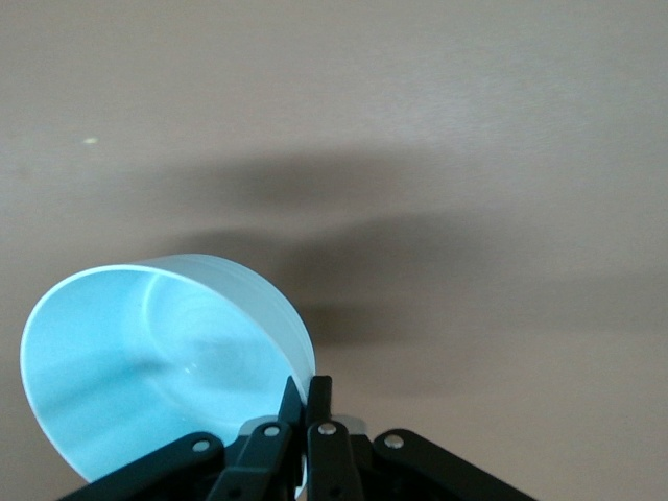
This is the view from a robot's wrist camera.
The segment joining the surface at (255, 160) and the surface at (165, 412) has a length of 146 millimetres.
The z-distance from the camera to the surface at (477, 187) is 234 millimetres.
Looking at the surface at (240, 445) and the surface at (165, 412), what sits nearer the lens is the surface at (240, 445).
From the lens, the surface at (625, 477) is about 265 millimetres away.
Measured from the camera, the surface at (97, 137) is 251 millimetres away.
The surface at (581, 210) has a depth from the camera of 231 millimetres.
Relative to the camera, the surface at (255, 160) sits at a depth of 244 millimetres.
